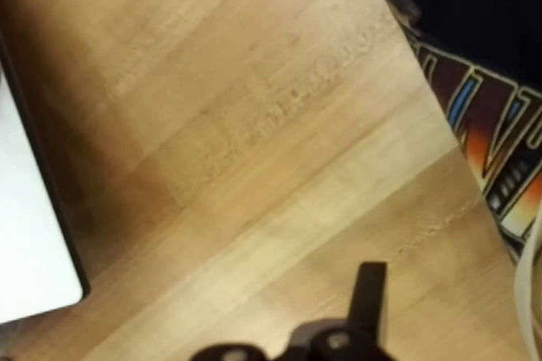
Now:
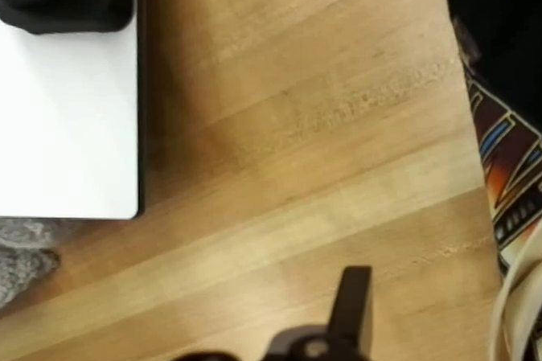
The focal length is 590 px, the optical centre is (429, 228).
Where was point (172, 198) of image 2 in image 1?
[116, 261]
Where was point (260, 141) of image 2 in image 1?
[193, 172]
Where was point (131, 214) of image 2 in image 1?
[78, 296]
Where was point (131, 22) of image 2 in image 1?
[1, 83]
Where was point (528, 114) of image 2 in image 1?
[495, 64]
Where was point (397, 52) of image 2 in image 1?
[315, 32]
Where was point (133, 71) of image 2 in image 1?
[23, 138]
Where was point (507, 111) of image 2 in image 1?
[470, 67]
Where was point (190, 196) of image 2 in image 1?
[135, 253]
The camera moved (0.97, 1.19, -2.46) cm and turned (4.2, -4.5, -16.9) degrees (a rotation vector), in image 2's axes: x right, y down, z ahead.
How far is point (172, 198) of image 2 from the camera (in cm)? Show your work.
Match in image 1: (116, 261)
Lens distortion: small
Corrected for the turn = (116, 261) rotated by (-4.2, 4.5, 16.9) degrees = (170, 219)
Shift in y = 219 − 198 = 21 px
Pixels from centre = 219 − 228 = -9 px
Depth = (focal length × move down − pixels from centre × move ahead) / shift = (590 × 1.19 − (-9) × (-2.46)) / 21 = (702.1 − 22.14) / 21 = 679.96 / 21 = 32.4 cm
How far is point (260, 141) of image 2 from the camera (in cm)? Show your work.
Match in image 1: (193, 172)
Lens distortion: small
Corrected for the turn = (193, 172) rotated by (-4.2, 4.5, 16.9) degrees = (265, 159)
Shift in y = 159 − 141 = 18 px
Pixels from centre = 159 − 228 = -69 px
Depth = (focal length × move down − pixels from centre × move ahead) / shift = (590 × 1.19 − (-69) × (-2.46)) / 18 = (702.1 − 169.74) / 18 = 532.36 / 18 = 29.6 cm
